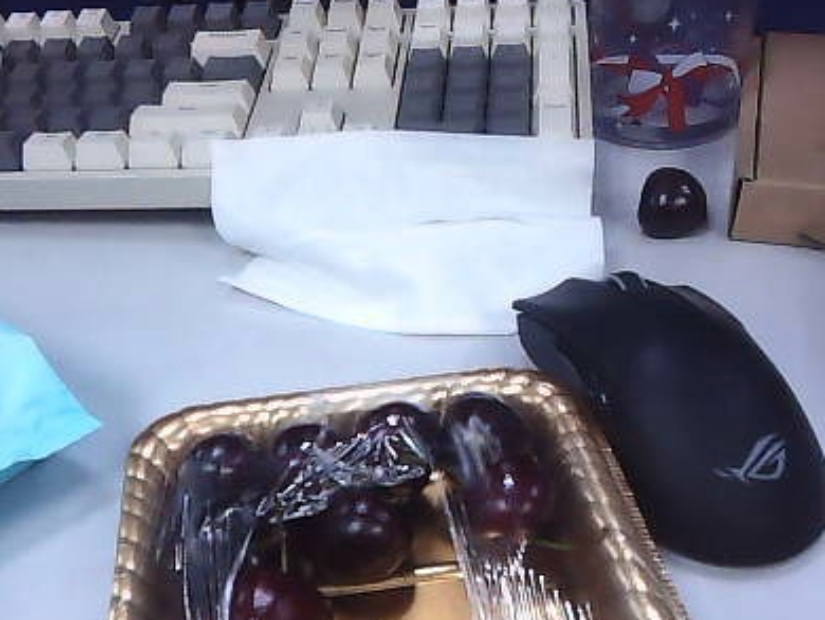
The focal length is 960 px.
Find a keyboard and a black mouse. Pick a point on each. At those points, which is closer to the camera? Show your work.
Keyboard: at (102, 113), depth ≈ 43.2 cm
Black mouse: at (709, 430), depth ≈ 26.2 cm
Compare the depths: 26.2 < 43.2
Answer: black mouse
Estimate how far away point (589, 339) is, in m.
0.286
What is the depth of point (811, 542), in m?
0.266
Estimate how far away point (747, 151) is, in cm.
41.7
